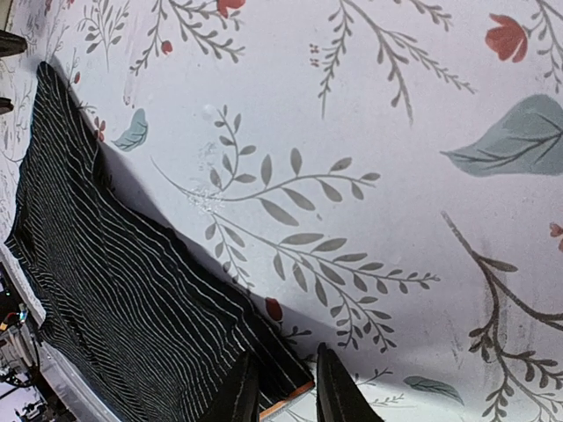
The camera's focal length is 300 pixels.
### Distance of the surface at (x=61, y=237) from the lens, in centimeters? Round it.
16 cm.

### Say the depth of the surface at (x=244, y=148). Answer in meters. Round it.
It's roughly 0.09 m from the lens.

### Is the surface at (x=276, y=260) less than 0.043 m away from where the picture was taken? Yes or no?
no

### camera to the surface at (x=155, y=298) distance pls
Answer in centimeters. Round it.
The camera is 12 cm from the surface at (x=155, y=298).

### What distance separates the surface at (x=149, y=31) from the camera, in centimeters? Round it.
9 cm.

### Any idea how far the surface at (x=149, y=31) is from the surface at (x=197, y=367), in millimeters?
Around 143 mm.

